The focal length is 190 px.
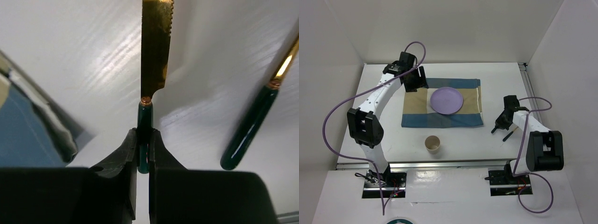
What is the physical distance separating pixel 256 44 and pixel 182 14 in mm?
50

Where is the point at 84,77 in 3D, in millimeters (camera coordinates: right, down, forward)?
(-54, -28, 155)

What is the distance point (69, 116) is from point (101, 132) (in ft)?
0.12

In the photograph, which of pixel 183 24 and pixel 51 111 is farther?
pixel 51 111

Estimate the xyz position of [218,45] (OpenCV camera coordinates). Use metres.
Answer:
(0.045, -0.043, 0.119)

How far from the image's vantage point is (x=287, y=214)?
0.19 meters

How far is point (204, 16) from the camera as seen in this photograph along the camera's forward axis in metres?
0.11

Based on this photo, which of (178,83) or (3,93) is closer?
(178,83)

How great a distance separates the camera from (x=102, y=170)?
0.07 m

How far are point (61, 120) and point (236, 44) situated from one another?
0.17 meters

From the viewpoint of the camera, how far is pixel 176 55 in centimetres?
12.8

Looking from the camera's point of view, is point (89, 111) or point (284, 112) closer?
point (284, 112)

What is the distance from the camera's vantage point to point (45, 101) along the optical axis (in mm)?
176

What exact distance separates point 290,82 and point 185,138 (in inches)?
3.46

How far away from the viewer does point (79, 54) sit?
5.68 inches

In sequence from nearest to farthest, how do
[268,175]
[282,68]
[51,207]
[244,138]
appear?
1. [51,207]
2. [282,68]
3. [244,138]
4. [268,175]

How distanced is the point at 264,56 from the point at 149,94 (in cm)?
7.8

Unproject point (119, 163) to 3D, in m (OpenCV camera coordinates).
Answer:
(-0.013, 0.023, 0.083)

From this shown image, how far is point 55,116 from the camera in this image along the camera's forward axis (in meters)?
0.18

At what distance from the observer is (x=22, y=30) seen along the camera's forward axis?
144 millimetres

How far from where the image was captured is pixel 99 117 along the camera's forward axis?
0.575ft

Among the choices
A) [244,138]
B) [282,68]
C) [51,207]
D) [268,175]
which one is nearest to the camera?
[51,207]

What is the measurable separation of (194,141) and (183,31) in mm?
93
